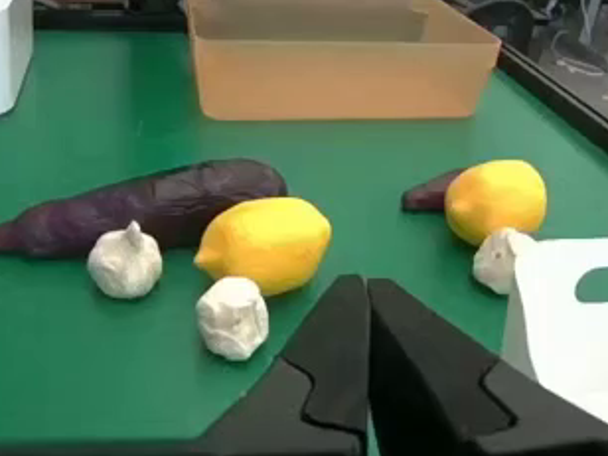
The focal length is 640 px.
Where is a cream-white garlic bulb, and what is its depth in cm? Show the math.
Position in the image: (229, 306)
Edge pixels: (207, 292), (260, 345)
Size in pixels = √((260 − 207)² + (345 − 292)²) = 75 px
Actual size ≈ 3.3 cm
Distance from the camera = focal length × actual size ÷ size in pixels = 640 × 3.3 ÷ 75 = 28.2 cm
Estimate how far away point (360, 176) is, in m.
0.447
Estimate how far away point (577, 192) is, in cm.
45.7
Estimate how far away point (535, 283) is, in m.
0.231
